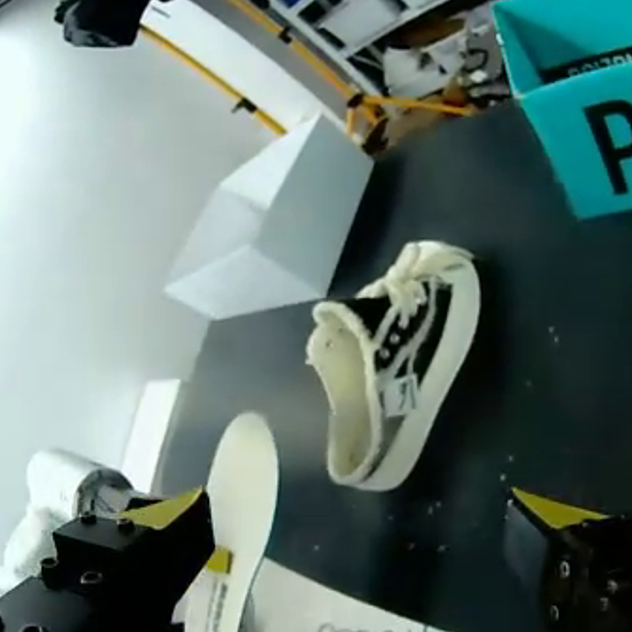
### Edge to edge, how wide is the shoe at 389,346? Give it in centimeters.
13.6cm

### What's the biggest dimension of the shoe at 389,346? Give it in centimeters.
24.1cm

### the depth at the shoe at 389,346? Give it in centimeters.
33.1cm

